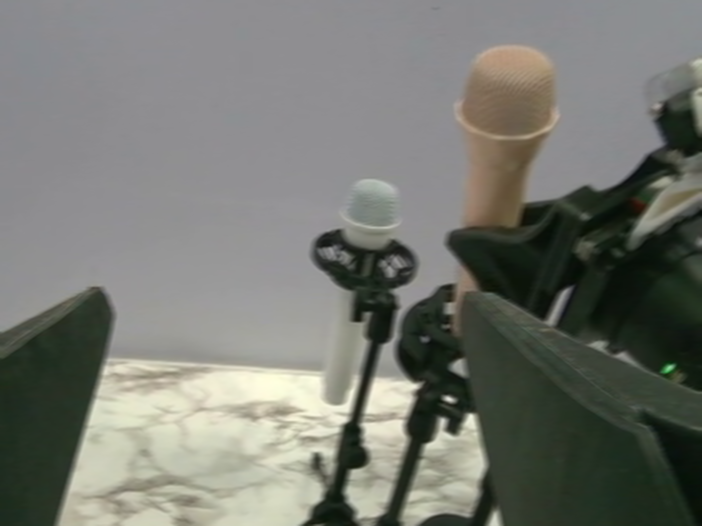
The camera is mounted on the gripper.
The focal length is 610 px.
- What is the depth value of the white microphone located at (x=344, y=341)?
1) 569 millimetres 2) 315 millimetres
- 1
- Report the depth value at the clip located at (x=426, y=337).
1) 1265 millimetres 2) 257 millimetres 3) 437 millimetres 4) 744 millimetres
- 3
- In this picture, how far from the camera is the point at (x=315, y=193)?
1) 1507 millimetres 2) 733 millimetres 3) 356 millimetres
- 2
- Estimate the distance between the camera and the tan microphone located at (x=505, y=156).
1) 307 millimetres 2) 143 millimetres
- 1
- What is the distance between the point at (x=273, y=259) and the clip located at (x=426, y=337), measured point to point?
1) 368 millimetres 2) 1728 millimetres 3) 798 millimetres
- 1
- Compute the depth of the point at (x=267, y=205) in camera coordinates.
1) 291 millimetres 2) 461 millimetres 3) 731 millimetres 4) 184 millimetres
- 3
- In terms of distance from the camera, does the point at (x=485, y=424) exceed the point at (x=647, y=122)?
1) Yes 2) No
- 2
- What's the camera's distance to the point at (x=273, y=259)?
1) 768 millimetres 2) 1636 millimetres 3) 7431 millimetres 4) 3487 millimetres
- 1
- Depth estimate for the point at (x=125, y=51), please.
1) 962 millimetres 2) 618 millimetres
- 2
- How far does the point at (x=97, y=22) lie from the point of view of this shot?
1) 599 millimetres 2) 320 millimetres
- 1
